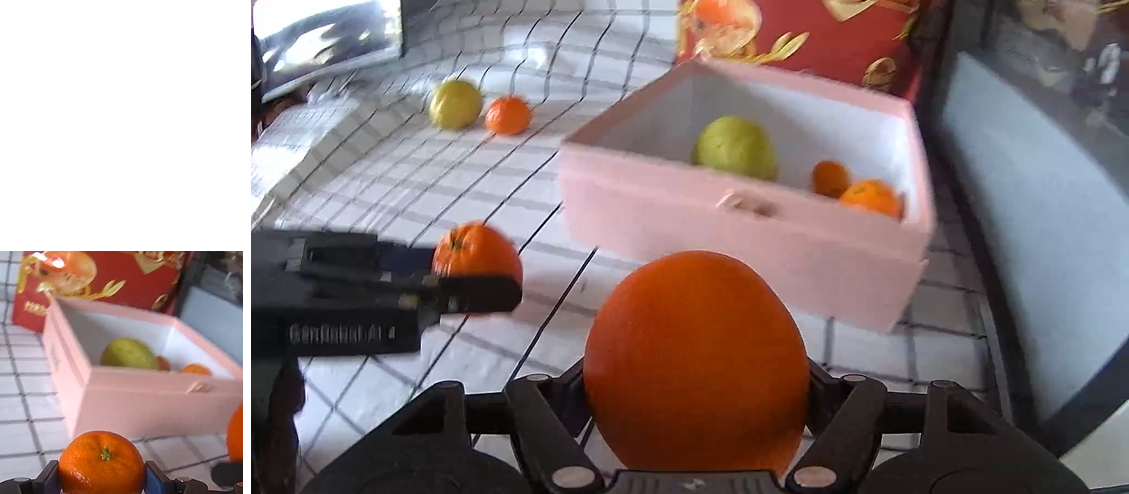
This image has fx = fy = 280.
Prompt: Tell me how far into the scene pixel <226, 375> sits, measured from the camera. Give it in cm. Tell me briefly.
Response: 32.4 centimetres from the camera.

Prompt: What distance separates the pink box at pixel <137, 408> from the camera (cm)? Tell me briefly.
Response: 22.5 centimetres from the camera.

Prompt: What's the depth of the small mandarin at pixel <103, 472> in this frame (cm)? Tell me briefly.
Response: The small mandarin at pixel <103, 472> sits about 12.3 centimetres away.

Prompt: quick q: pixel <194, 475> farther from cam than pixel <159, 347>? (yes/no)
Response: no

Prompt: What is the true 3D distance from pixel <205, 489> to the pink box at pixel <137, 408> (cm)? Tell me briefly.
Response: 13.6 centimetres

